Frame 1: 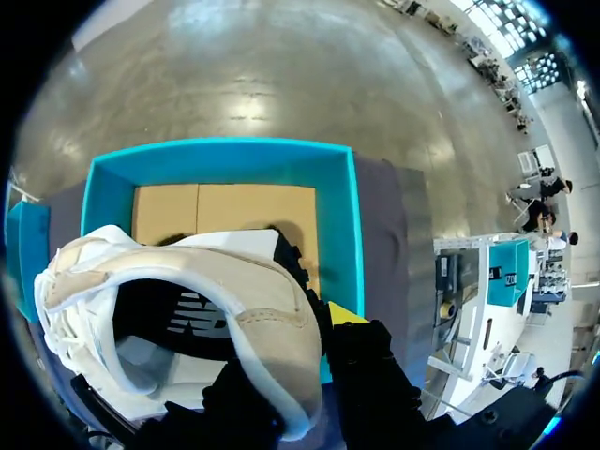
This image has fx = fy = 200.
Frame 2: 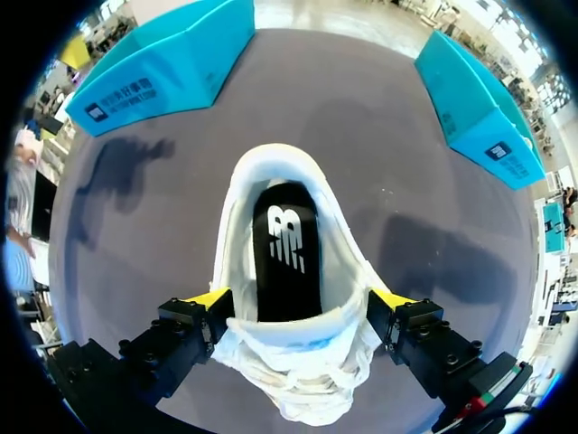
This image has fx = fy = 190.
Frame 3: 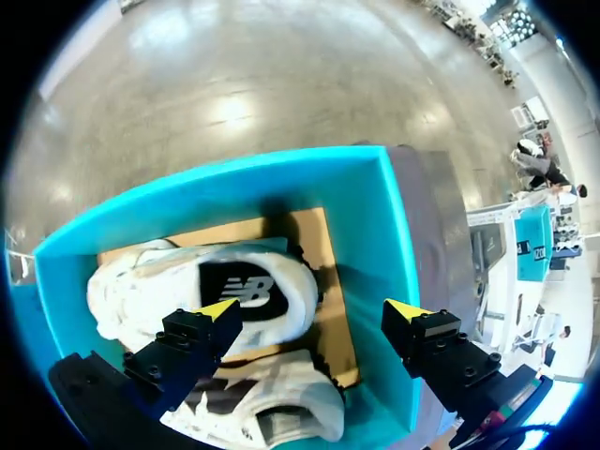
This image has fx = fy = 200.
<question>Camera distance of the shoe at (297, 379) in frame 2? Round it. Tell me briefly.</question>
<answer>Around 0.1 m.</answer>
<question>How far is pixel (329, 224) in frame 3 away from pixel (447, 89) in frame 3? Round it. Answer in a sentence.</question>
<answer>That's roughly 2.9 m.</answer>
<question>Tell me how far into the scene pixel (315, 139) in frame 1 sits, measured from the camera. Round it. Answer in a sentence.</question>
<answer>The depth is 1.3 m.</answer>
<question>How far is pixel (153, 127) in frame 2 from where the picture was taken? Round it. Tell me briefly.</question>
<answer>Roughly 0.2 m from the viewpoint.</answer>
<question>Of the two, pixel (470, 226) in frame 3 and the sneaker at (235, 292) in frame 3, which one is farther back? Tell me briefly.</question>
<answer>Probably pixel (470, 226) in frame 3.</answer>
